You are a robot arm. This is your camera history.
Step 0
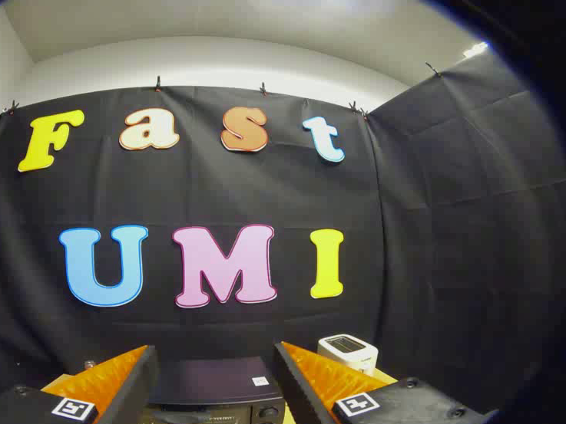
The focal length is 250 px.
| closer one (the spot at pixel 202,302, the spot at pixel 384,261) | The spot at pixel 202,302 |
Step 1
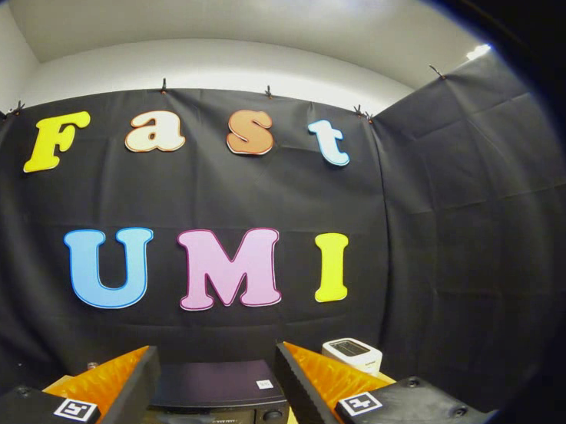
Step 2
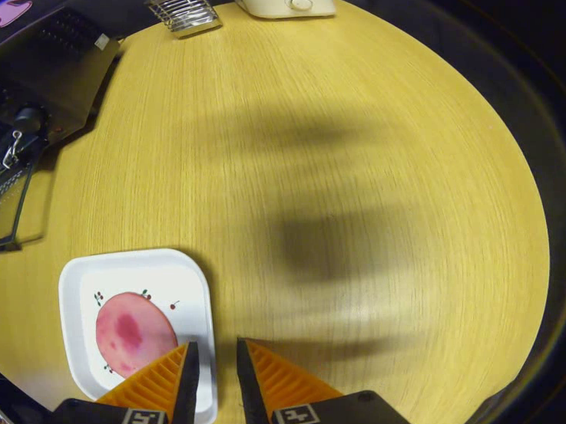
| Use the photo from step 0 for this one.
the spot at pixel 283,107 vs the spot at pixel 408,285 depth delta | 0.218 meters |
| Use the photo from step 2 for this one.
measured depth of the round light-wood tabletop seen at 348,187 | 0.183 meters |
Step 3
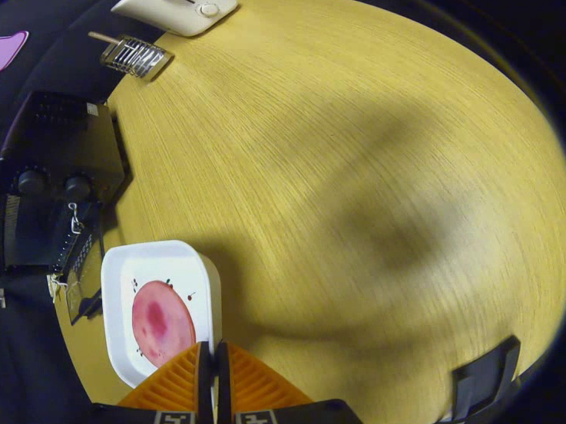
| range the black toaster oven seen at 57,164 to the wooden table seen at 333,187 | 0.315 meters |
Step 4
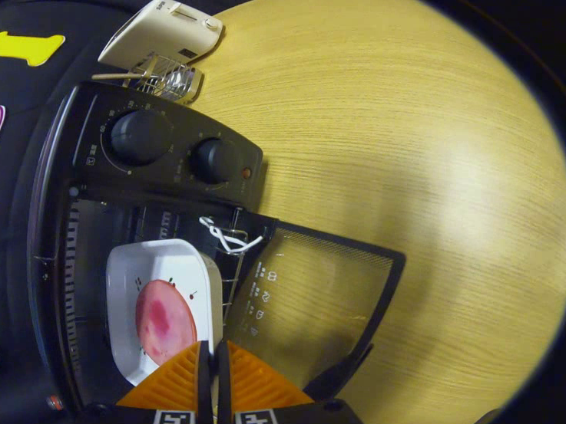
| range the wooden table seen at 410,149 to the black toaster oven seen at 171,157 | 0.199 meters |
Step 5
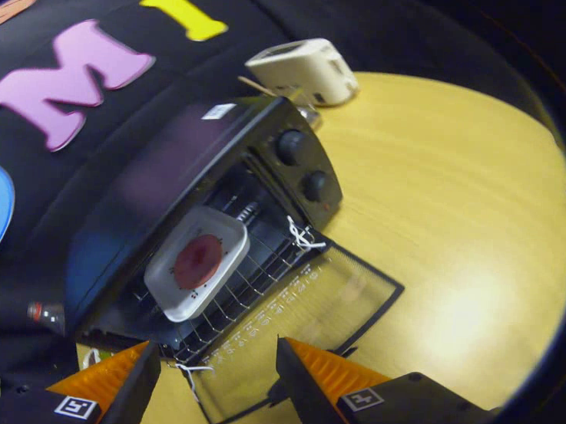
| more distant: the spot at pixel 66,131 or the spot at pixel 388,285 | The spot at pixel 66,131 |
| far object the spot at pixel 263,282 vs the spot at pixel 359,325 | The spot at pixel 263,282 |
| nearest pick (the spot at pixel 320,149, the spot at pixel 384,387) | The spot at pixel 384,387 |
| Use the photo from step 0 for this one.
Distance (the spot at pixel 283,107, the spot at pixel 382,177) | 0.686 meters |
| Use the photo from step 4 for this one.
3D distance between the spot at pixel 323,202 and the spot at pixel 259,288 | 0.113 meters |
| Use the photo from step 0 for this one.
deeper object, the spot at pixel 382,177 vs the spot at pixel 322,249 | The spot at pixel 382,177 |
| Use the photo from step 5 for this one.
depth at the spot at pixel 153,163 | 0.266 meters |
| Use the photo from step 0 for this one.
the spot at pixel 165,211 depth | 0.828 meters |
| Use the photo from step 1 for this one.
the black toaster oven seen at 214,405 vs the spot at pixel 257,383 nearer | The black toaster oven seen at 214,405 |
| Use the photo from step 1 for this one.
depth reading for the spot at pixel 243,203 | 0.964 meters |
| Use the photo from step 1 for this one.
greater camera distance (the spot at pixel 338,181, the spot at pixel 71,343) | The spot at pixel 338,181 |
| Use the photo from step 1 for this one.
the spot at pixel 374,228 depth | 1.178 meters |
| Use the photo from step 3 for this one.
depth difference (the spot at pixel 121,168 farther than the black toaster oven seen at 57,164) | 0.089 meters |
